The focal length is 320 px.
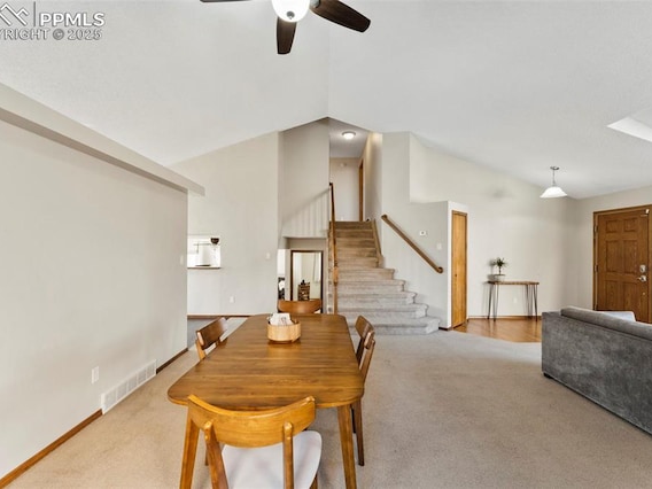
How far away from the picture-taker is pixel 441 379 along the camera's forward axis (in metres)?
3.26

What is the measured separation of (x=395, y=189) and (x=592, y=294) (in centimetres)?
435

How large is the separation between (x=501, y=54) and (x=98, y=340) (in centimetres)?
456

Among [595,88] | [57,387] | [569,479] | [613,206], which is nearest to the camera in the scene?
[569,479]

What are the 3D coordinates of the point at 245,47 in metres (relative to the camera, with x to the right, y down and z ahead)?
(-0.83, -2.02, 3.26)

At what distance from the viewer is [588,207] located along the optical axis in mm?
6265

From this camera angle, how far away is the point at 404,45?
11.4 ft

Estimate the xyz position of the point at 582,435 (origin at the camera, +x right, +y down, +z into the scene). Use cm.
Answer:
(184, 137, 225)

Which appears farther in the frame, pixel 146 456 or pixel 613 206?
pixel 613 206

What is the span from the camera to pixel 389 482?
1791 millimetres

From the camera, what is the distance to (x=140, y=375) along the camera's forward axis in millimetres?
3090

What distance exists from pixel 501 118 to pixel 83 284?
514 cm

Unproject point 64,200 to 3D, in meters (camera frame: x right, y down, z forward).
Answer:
(-1.87, -0.32, 2.28)

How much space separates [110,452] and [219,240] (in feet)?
14.9

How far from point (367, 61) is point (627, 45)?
246 cm

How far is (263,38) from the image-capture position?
3213 millimetres

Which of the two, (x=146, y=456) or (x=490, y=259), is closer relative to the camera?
(x=146, y=456)

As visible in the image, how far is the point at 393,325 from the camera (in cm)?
493

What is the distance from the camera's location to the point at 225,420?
3.41 ft

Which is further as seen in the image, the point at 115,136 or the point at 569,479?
the point at 115,136

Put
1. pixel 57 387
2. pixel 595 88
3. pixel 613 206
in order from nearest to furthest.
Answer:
pixel 57 387 < pixel 595 88 < pixel 613 206

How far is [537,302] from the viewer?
6.40 meters

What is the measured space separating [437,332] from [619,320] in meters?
2.69
